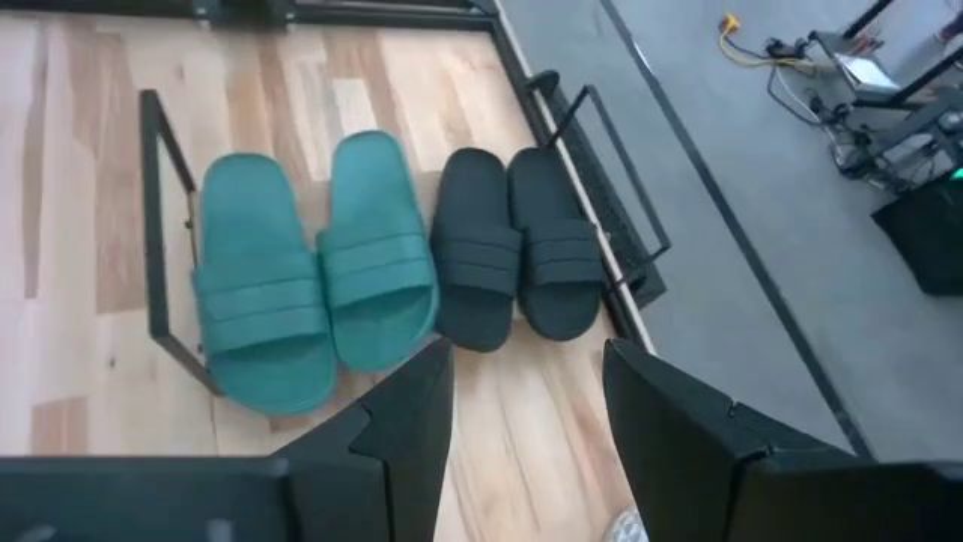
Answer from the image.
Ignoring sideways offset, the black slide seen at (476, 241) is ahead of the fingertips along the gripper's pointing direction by 37.6 cm.
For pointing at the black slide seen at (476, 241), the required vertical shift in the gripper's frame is down.
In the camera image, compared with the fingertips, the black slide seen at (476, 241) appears higher.
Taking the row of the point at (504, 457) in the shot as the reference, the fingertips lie above it.
